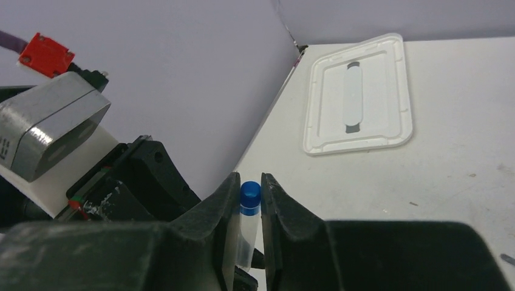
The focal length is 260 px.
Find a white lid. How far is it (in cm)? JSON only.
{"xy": [358, 114], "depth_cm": 55.5}
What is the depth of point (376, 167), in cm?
48.2
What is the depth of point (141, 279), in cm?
3.2
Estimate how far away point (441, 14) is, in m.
0.51
